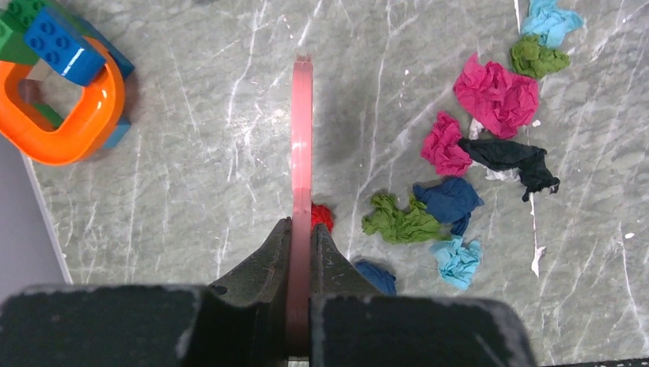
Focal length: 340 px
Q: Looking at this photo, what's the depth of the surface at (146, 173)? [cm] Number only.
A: 35.4
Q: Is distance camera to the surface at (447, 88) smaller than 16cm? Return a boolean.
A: False
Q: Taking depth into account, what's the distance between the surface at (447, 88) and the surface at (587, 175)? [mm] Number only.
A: 155
